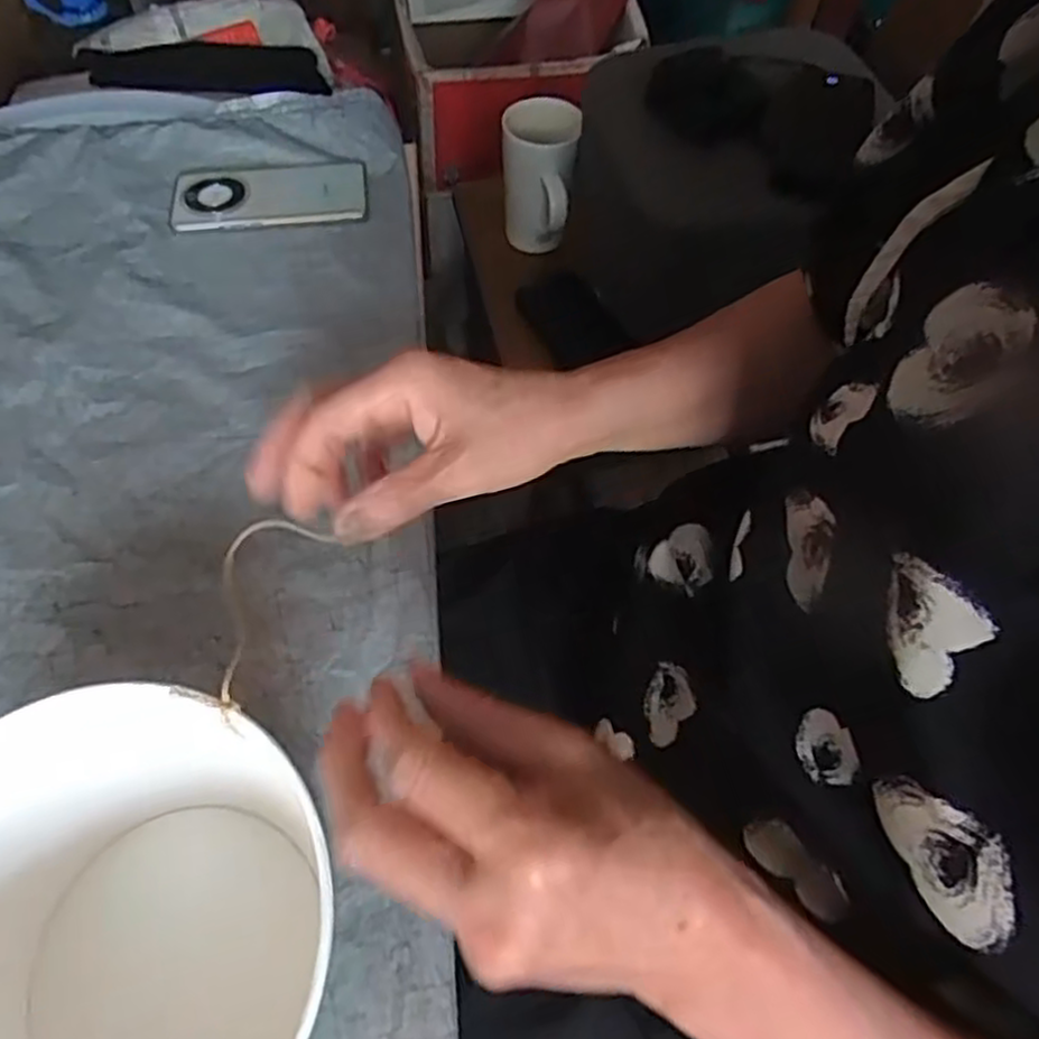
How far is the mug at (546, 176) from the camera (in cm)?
86.5
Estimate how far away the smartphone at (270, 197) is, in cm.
67.8
